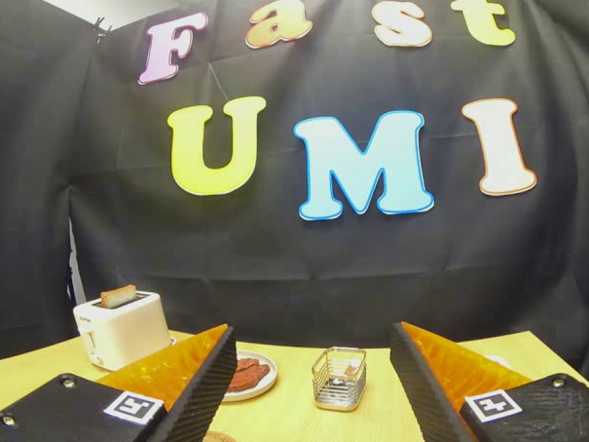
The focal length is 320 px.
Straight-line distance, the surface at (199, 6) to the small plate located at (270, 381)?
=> 52.7 inches
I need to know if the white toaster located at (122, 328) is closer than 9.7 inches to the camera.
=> No
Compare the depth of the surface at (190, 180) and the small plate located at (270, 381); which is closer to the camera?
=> The small plate located at (270, 381)
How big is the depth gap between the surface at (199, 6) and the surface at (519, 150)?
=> 9.0 inches
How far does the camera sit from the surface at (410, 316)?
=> 28.7 inches
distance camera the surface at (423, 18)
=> 28.5 inches
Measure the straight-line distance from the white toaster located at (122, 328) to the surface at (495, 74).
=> 46.1 inches
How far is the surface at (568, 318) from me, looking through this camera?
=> 22.7 inches
